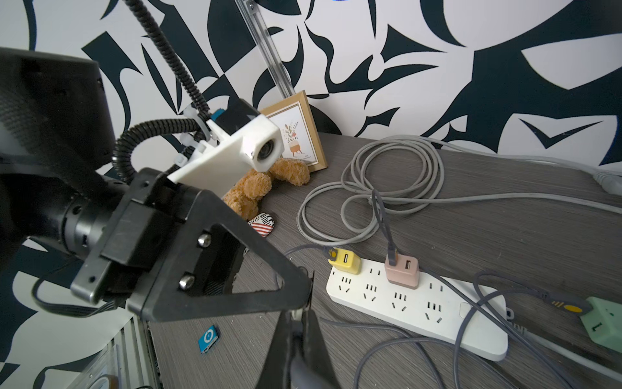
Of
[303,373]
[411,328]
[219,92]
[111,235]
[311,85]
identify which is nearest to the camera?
[303,373]

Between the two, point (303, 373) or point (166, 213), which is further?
point (166, 213)

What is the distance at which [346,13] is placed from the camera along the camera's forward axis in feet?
1.409

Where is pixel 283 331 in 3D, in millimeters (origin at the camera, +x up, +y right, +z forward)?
(-45, -6, 78)

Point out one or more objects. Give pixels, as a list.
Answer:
- green charger [602,323]
- grey charging cable [299,365]

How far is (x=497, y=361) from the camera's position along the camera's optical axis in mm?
259

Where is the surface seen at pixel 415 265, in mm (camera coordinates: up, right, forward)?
(-86, 156, 291)

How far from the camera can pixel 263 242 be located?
120 mm

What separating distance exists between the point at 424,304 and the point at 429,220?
14.9cm

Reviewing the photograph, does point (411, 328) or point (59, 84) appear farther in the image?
point (411, 328)

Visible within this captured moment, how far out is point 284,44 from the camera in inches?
23.17

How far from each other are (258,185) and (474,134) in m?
0.474

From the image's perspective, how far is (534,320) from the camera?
0.266m

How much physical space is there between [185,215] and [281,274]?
60mm

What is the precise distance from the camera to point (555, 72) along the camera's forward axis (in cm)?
30.6

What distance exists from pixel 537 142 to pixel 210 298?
21.31 inches

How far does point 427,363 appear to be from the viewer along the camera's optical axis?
0.920 feet

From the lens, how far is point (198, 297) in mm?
109
